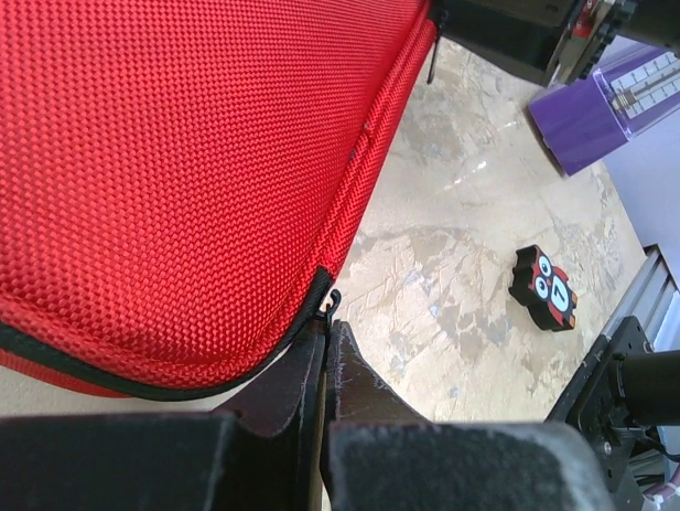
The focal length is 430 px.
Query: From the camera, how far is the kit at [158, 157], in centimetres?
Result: That's 9.3 cm.
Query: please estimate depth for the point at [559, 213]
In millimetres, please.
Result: About 439 mm from the camera.
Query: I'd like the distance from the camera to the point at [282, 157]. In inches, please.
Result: The depth is 4.4 in.
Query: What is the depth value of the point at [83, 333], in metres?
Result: Its depth is about 0.084 m.
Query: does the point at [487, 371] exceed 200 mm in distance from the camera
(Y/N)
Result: Y
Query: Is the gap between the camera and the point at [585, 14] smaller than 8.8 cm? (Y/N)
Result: N
